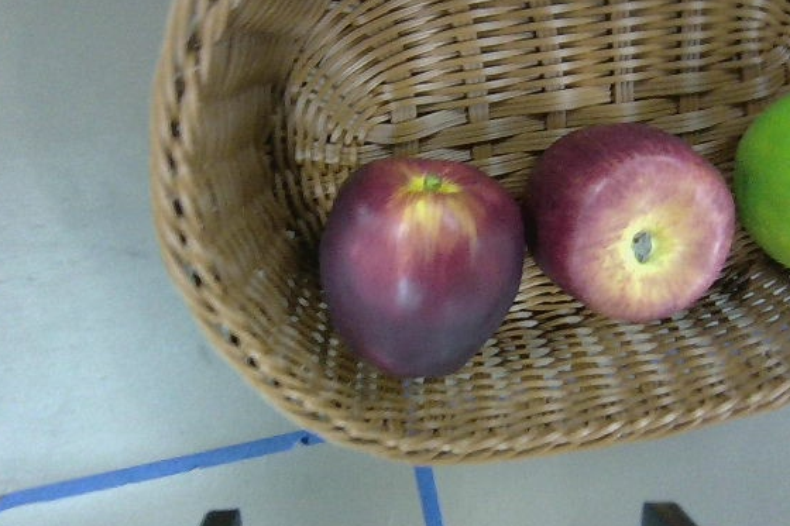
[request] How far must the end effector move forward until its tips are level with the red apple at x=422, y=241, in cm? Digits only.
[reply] 6.8
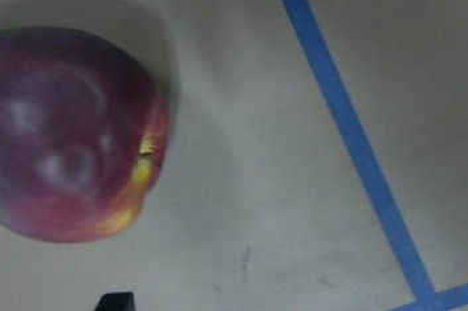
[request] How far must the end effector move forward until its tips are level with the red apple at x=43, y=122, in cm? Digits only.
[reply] 6.2
